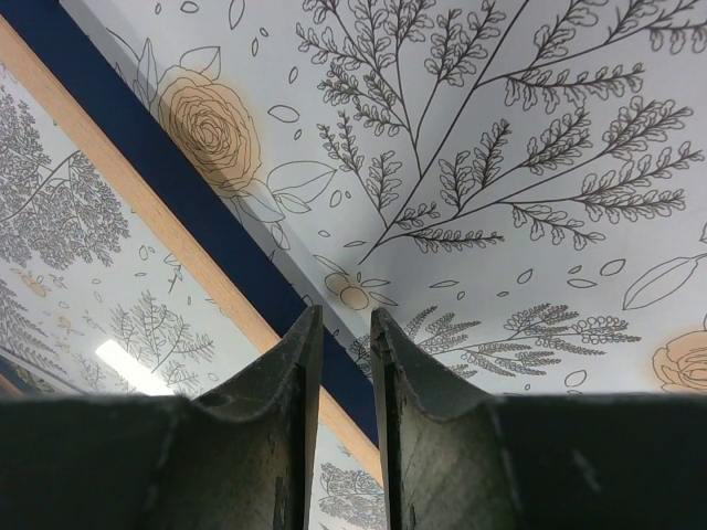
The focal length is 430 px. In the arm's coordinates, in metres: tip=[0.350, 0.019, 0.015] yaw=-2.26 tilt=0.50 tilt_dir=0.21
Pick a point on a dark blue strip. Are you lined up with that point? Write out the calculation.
Dark blue strip: pixel (45, 27)
Spot straight below the gripper: (352, 306)
Error right in the picture ≈ -0.095 m
Error up in the picture ≈ 0.086 m
Picture right, in the arm's axes = (cos(yaw), sin(yaw)) = (cos(-2.26), sin(-2.26)) = (-0.636, -0.772)
Picture up, in the arm's axes = (-sin(yaw), cos(yaw)) = (0.772, -0.636)
Move = error right * picture right + error up * picture up = -0.095 * (-0.636, -0.772) + 0.086 * (0.772, -0.636) = (0.127, 0.019) m
Goal = tip + move = (0.350, 0.019) + (0.127, 0.019) = (0.477, 0.038) m
Distance to move = sqrt(0.127^2 + 0.019^2) = 0.128 m
Lined up (within 0.02 m)? 0.128 >= 0.02, so no
